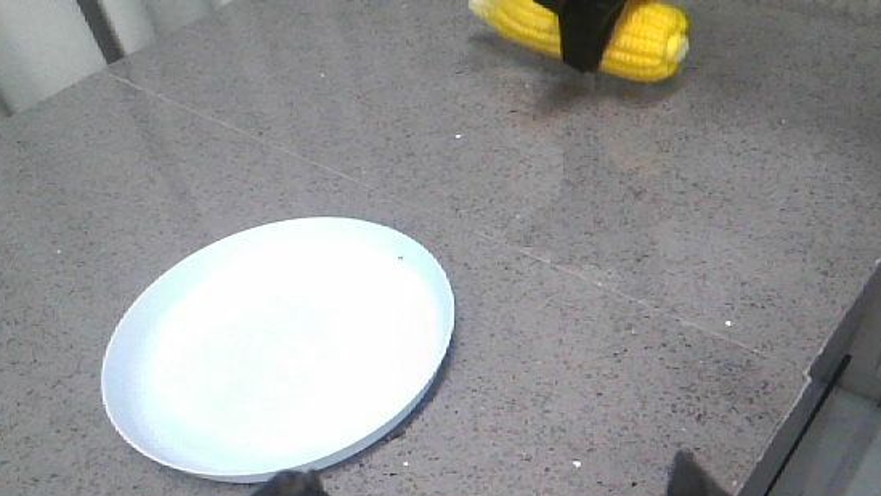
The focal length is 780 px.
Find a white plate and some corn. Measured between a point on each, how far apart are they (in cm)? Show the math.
White plate: pixel (292, 341), depth: about 43.4 cm
Corn: pixel (645, 48), depth: about 53.2 cm
Gap in the image plane: about 29.0 cm
Depth gap = 53.2 - 43.4 = 9.8 cm
Straight-line distance = sqrt(gap in the image plane^2 + depth gap^2) = sqrt(29.0^2 + 9.8^2) = 30.6 cm
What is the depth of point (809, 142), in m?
0.514
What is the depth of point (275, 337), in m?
0.437
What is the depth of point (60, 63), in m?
0.675
